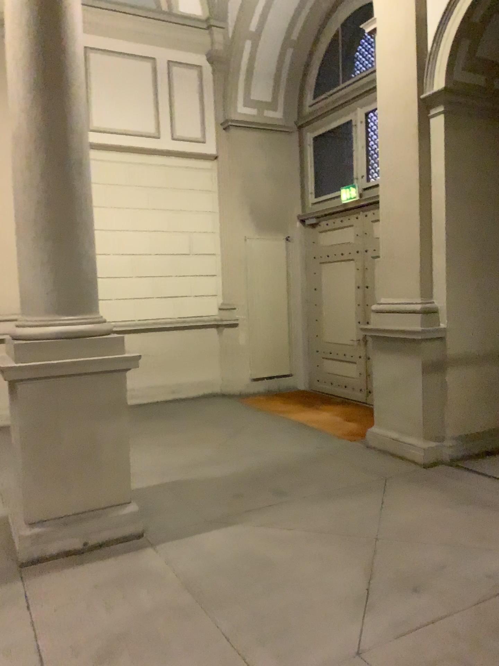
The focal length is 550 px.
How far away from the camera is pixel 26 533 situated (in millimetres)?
3637

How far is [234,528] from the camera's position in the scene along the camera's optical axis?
3982 millimetres

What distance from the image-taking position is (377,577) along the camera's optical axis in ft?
10.7

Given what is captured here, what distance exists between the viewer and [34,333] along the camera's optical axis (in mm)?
3652

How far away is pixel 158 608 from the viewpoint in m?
3.03

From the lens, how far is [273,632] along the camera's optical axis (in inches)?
110

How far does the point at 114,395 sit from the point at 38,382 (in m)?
0.52

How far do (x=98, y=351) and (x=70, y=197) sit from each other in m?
1.07

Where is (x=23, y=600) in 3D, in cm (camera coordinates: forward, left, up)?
(316, 128, -157)

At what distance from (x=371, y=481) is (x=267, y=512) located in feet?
3.64

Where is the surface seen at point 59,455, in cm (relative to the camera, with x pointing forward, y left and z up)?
(373, 127, -87)

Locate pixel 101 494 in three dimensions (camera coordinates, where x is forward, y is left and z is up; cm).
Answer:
(387, 103, -118)

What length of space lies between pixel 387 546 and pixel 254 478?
1.58 m

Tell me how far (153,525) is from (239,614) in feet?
4.21

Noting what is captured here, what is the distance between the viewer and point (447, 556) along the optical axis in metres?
3.48

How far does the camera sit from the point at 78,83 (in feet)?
12.8

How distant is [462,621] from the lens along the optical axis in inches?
111

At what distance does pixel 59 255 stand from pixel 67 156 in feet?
2.23
